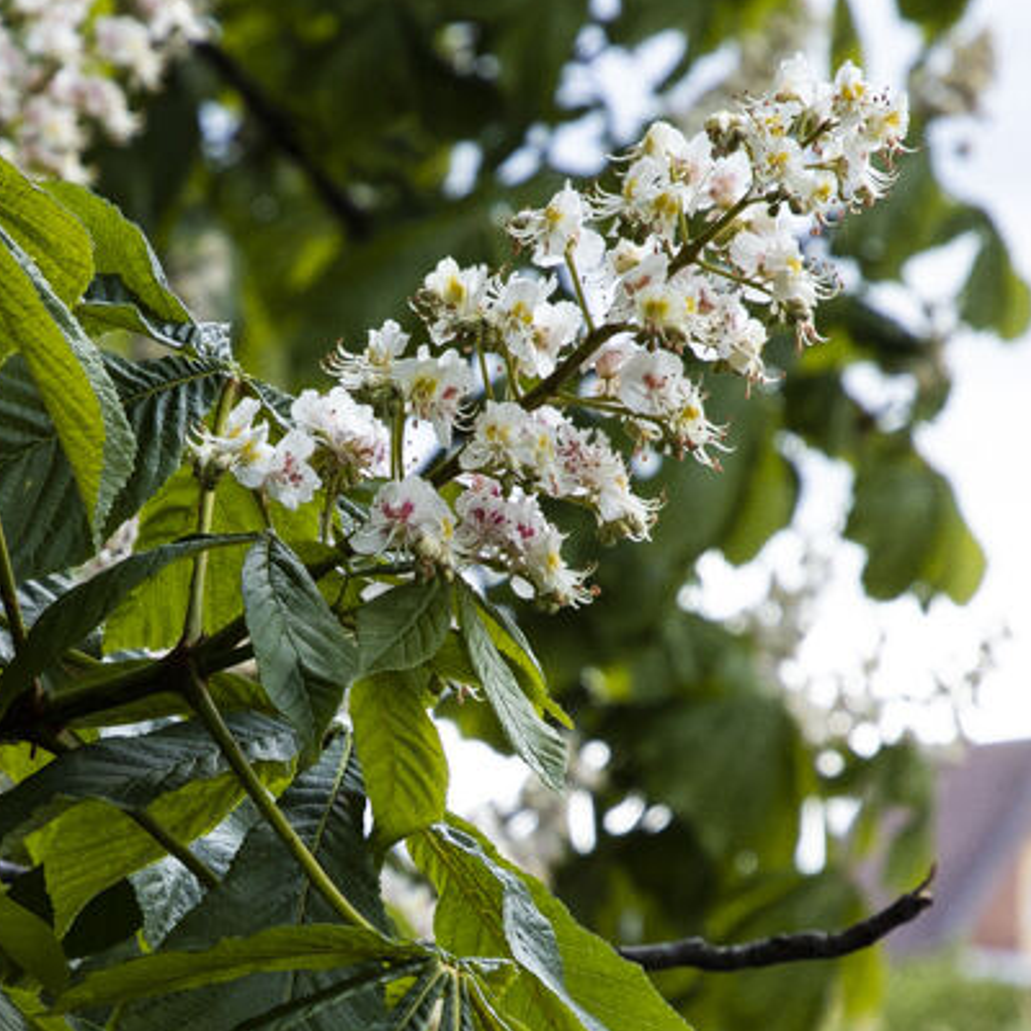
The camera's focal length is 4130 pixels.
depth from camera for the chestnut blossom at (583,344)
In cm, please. 113.8 cm.
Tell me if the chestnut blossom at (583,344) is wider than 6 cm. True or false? True.
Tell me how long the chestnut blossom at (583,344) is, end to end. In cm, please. 20.4 cm.
